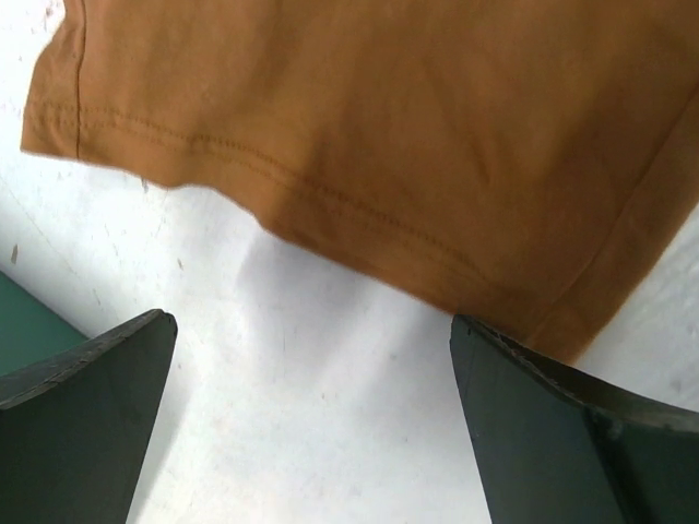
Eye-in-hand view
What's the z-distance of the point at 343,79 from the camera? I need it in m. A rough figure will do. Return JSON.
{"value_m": 0.14}
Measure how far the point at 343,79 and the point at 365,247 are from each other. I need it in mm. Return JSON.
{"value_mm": 51}
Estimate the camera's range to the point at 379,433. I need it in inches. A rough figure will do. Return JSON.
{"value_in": 7}
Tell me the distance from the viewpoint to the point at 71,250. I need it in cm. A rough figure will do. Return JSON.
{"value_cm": 21}
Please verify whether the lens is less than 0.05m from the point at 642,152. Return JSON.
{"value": false}
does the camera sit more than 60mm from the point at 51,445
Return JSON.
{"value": true}
